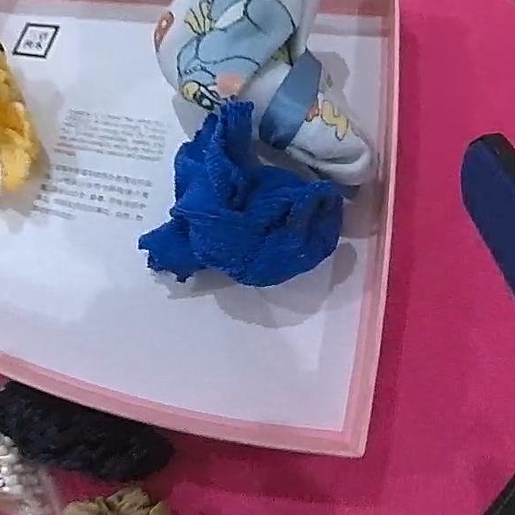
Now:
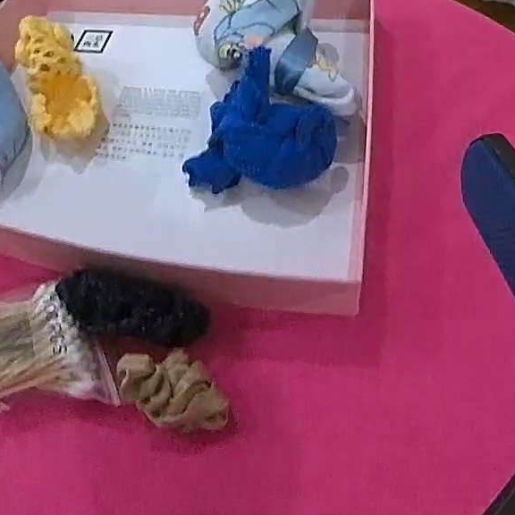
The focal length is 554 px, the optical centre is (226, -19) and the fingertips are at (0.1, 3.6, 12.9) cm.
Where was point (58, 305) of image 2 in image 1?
out of view
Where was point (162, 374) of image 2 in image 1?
out of view
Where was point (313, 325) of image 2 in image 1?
[304, 462]
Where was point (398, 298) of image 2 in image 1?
[411, 420]
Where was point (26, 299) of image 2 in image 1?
out of view
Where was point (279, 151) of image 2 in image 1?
[262, 247]
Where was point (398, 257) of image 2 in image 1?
[414, 373]
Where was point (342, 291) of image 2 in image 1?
[338, 443]
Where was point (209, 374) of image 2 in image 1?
out of view
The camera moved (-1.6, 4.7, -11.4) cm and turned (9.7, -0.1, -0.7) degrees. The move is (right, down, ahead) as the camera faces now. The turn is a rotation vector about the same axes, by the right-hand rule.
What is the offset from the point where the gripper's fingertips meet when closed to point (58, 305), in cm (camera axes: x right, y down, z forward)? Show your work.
In image 1: out of view, so can't triangulate
Depth by eye ≈ 24.6 cm
Right of the camera ≈ -8.8 cm
Down from the camera ≈ 17.1 cm
Offset = (right, down, depth) - fingertips = (-8.8, 17.1, 24.6) - (0.1, 3.6, 12.9) = (-8.9, 13.5, 11.7) cm
Would the fingertips close on that exact spot? no
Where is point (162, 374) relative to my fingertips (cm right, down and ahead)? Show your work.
In image 1: out of view, so can't triangulate
Depth by eye ≈ 20.5 cm
Right of the camera ≈ -2.9 cm
Down from the camera ≈ 18.0 cm
Offset = (right, down, depth) - fingertips = (-2.9, 18.0, 20.5) - (0.1, 3.6, 12.9) = (-3.0, 14.4, 7.6) cm
Would the fingertips close on that exact spot? no
